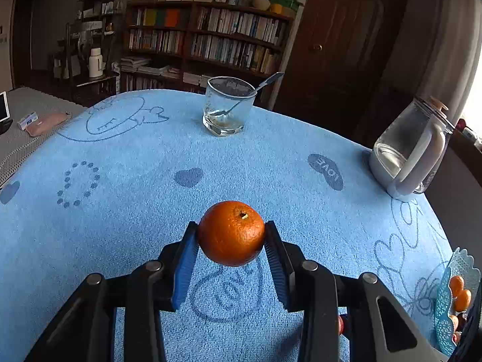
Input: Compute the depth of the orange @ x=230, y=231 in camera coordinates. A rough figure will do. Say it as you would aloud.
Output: Ten centimetres.
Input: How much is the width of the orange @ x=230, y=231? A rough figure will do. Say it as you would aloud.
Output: Four centimetres.
